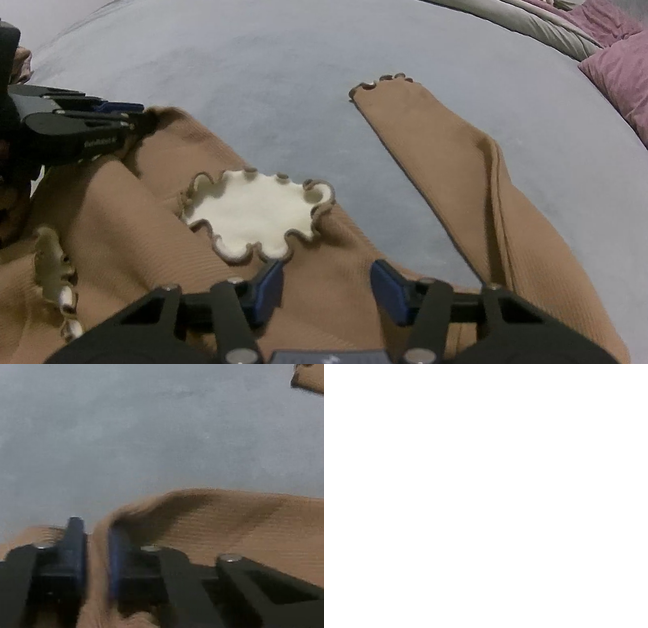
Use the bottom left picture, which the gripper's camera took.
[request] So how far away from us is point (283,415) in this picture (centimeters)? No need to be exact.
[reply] Point (283,415) sits about 24 centimeters away.
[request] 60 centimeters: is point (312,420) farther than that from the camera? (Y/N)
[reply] N
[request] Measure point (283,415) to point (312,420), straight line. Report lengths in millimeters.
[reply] Just about 21 millimeters.
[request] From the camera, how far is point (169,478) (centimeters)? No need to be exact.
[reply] Approximately 20 centimeters.
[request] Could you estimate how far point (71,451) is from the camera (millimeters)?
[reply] Looks like 221 millimeters.
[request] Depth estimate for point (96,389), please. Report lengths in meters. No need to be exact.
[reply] About 0.27 meters from the camera.
